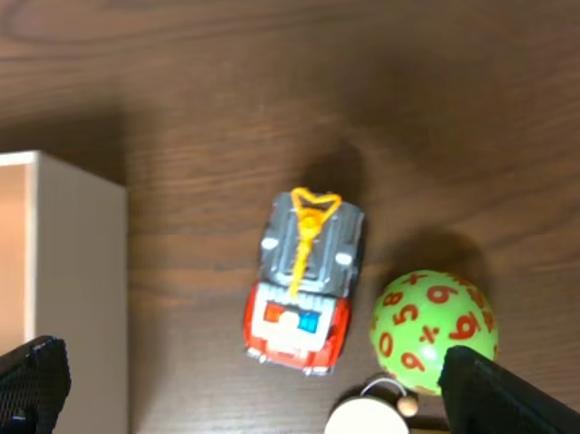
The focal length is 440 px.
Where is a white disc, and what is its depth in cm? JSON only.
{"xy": [367, 427], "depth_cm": 26.3}
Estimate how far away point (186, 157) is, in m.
0.32
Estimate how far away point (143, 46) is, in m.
0.34
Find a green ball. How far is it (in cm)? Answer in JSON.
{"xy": [433, 317], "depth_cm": 21.4}
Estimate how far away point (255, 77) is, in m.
0.32
